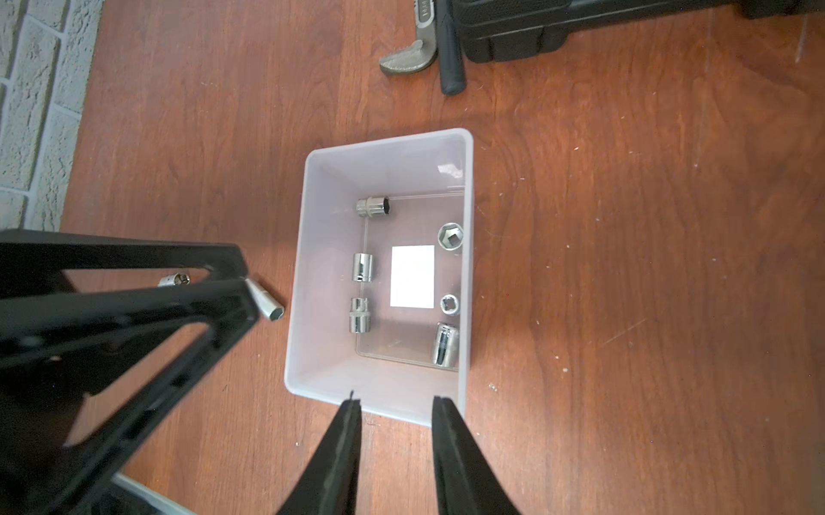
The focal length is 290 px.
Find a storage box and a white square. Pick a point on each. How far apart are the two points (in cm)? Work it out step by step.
Storage box: pixel (417, 168), depth ≈ 19.8 cm
White square: pixel (414, 260), depth ≈ 22.9 cm
Difference across the image ≈ 5.9 cm
Depth difference = 22.9 − 19.8 = 3.1 cm
Distance = √(difference across the image² + depth difference²) = √(5.9² + 3.1²) = 6.7 cm
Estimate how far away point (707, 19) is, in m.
0.18
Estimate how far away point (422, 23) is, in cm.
25.0
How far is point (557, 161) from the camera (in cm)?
20.4
